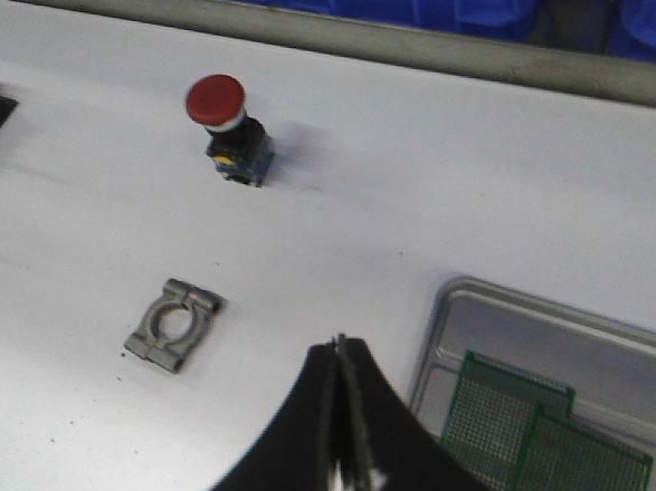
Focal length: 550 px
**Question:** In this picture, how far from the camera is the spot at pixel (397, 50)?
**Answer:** 41.4 centimeters

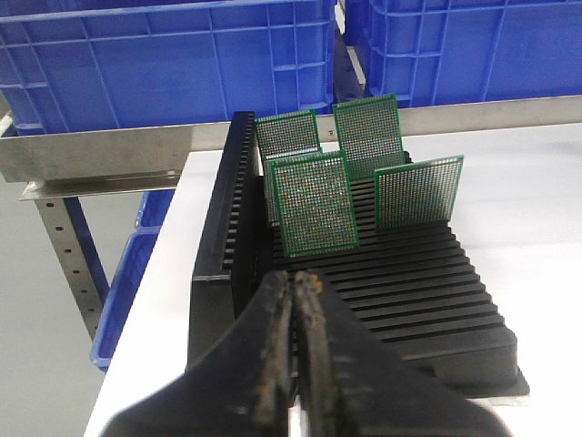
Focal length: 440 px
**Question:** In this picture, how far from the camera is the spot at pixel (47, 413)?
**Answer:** 107.5 centimeters

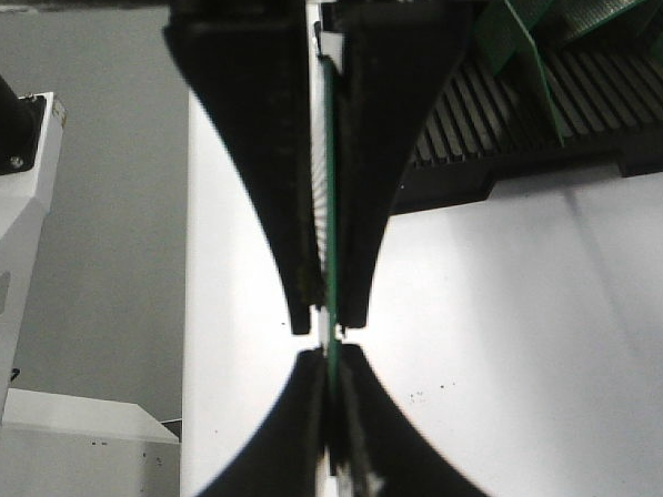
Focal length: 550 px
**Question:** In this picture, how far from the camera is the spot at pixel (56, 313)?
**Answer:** 129.0 centimeters

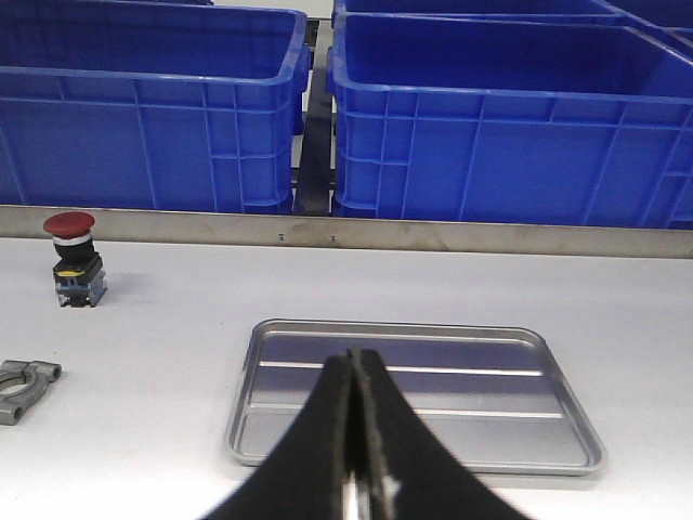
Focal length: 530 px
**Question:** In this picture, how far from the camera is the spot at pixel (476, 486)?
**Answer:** 6.7 centimeters

